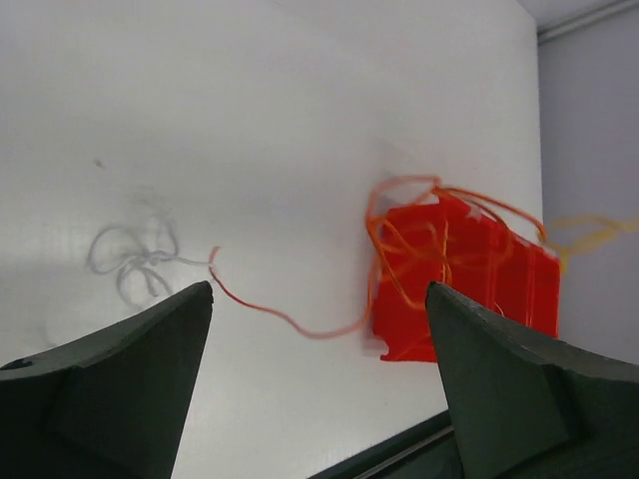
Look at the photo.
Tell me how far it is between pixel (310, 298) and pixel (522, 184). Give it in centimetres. roughly 55.6 cm
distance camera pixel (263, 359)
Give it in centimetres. I'd say 33.8 cm.
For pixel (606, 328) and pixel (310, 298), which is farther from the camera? The farther one is pixel (606, 328).
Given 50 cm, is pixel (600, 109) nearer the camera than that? No
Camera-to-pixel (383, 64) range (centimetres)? Depth: 46.4 cm.
